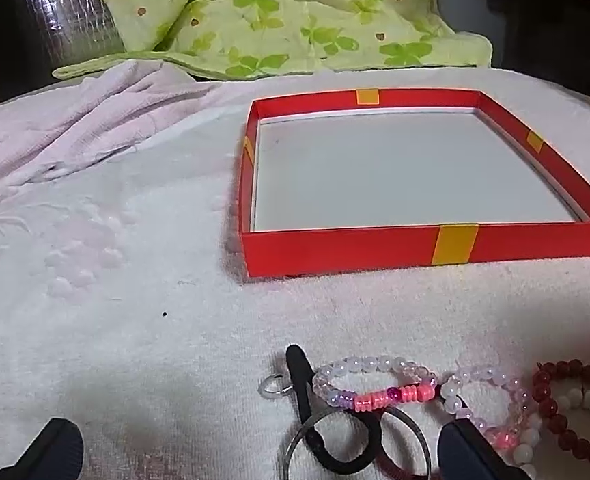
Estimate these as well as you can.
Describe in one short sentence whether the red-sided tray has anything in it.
The red-sided tray is empty.
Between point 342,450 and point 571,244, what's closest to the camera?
point 342,450
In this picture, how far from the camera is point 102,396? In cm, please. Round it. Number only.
20
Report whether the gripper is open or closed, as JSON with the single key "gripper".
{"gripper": "open"}
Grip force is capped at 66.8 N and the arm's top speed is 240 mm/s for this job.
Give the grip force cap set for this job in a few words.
66.8 N
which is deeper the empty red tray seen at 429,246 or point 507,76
point 507,76
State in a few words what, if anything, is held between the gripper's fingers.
Nothing is held
